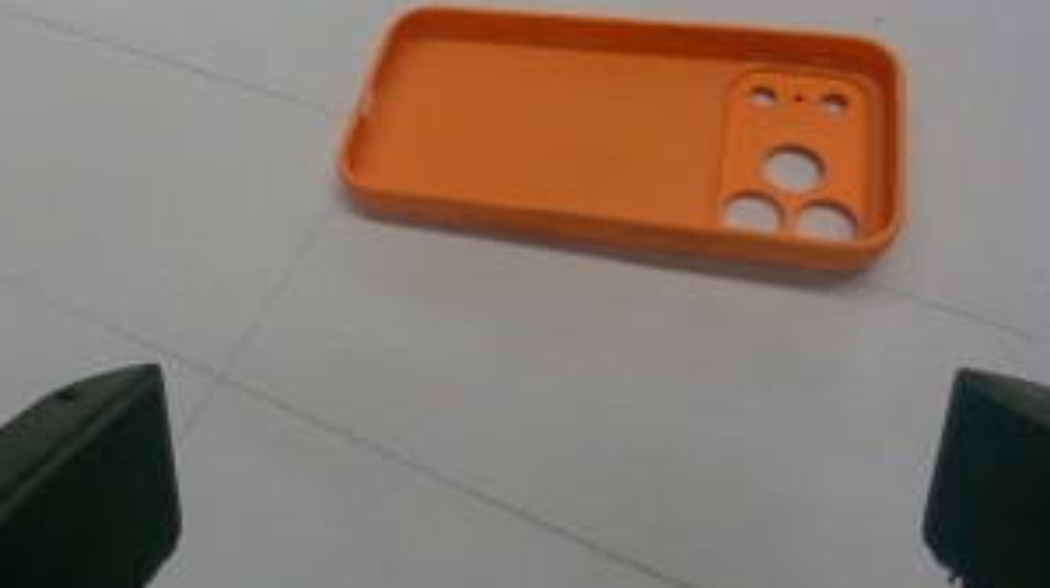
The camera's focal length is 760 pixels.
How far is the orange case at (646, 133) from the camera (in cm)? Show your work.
Actual size ≈ 15.8 cm
Edges: (360, 105), (899, 159)
Size in the image = √((899 - 360)² + (159 - 105)²) = 542 px
Distance from the camera = focal length × actual size / size in the image = 760 × 15.8 / 542 = 22.2 cm
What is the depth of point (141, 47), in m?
0.266
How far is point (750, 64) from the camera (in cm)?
23.2
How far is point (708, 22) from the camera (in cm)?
24.6
